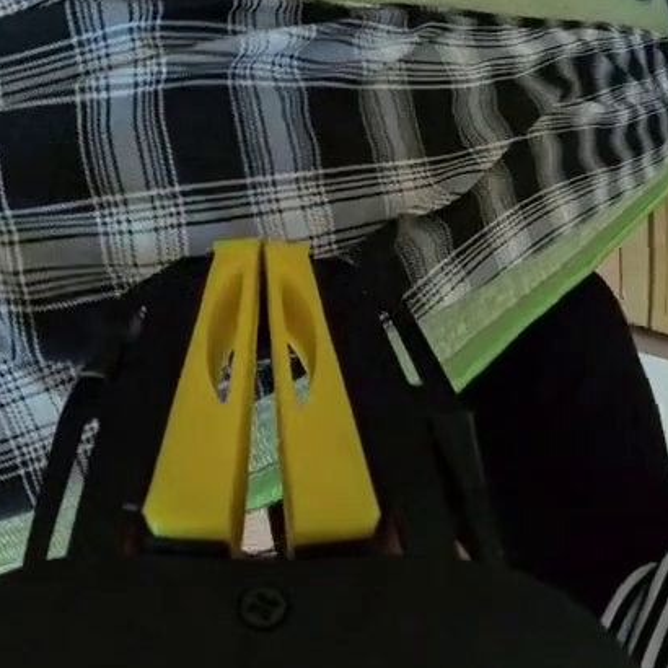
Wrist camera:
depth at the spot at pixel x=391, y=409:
8.3 cm
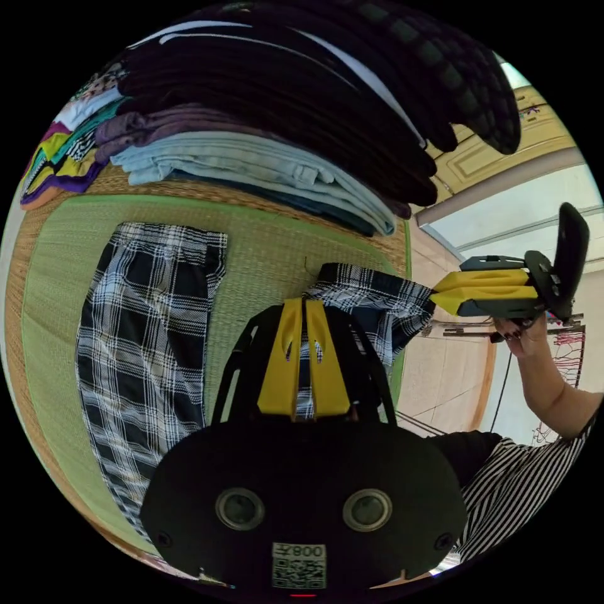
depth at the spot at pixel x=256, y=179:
12.5 cm
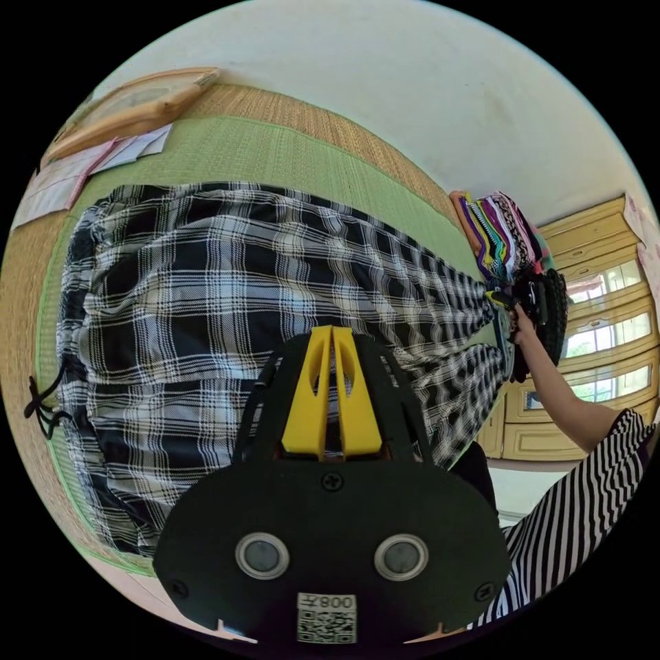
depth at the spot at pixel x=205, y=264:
13.1 cm
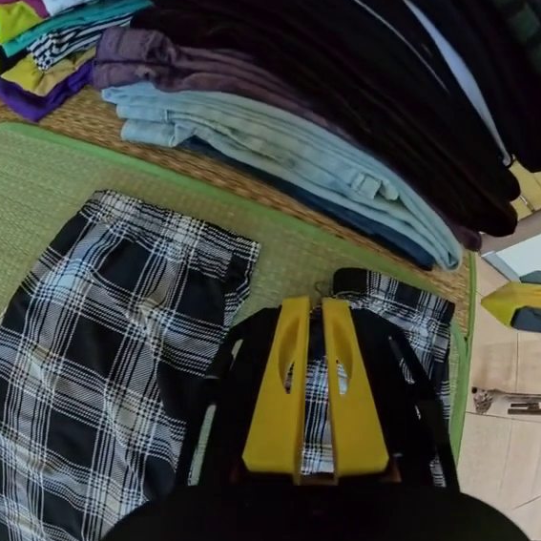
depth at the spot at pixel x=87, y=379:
12.8 cm
